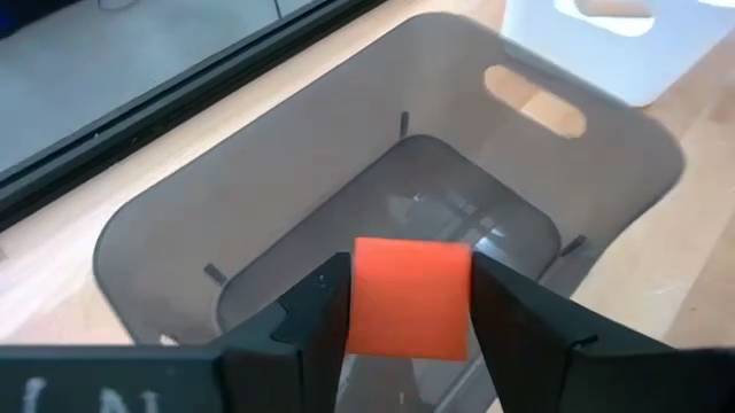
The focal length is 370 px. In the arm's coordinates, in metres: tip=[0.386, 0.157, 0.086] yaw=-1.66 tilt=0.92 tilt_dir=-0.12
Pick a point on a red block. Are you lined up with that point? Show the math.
Red block: pixel (409, 295)
Spot straight below the gripper: (405, 274)
Error right in the picture ≈ 0.000 m
Error up in the picture ≈ -0.010 m
Picture right, in the arm's axes = (cos(yaw), sin(yaw)) = (cos(-1.66), sin(-1.66)) = (-0.089, -0.996)
Picture up, in the arm's axes = (-sin(yaw), cos(yaw)) = (0.996, -0.089)
Move = error right × picture right + error up × picture up = 0.000 × (-0.089, -0.996) + (-0.010) × (0.996, -0.089) = (-0.010, 0.001) m
Target = tip + move = (0.386, 0.157) + (-0.010, 0.001) = (0.376, 0.158) m
Length of the move = √((-0.010)² + 0.001²) = 0.010 m
Lined up (within 0.02 m)? 0.010 < 0.02, so yes
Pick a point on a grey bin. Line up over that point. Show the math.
Grey bin: pixel (597, 172)
Spot straight below the gripper: (405, 274)
Error right in the picture ≈ 0.100 m
Error up in the picture ≈ 0.066 m
Picture right, in the arm's axes = (cos(yaw), sin(yaw)) = (cos(-1.66), sin(-1.66)) = (-0.089, -0.996)
Picture up, in the arm's axes = (-sin(yaw), cos(yaw)) = (0.996, -0.089)
Move = error right × picture right + error up × picture up = 0.100 × (-0.089, -0.996) + 0.066 × (0.996, -0.089) = (0.057, -0.105) m
Target = tip + move = (0.386, 0.157) + (0.057, -0.105) = (0.443, 0.052) m
Length of the move = √(0.057² + (-0.105)²) = 0.119 m
Already lined up (within 0.02 m)? 0.119 ≥ 0.02, so no
